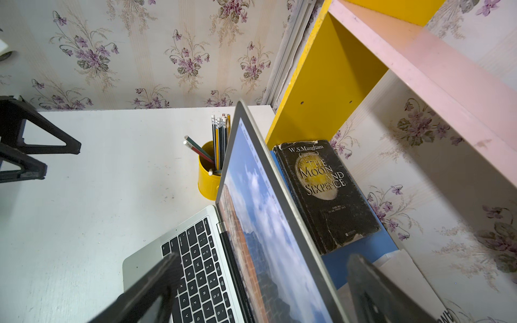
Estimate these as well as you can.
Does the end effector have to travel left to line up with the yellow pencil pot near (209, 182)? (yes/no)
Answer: Yes.
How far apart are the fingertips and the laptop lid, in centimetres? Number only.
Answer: 6.7
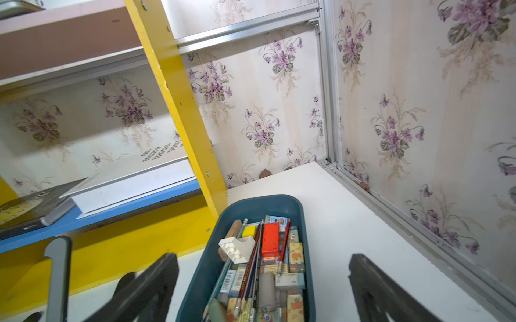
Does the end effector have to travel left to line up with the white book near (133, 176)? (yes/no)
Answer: Yes.
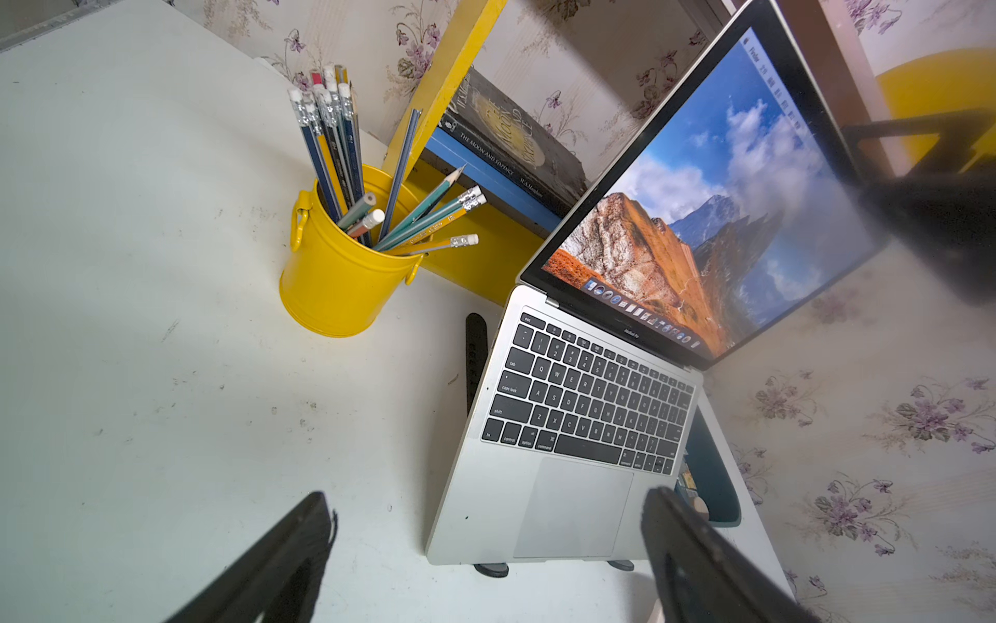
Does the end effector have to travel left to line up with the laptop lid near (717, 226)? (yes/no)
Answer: No.
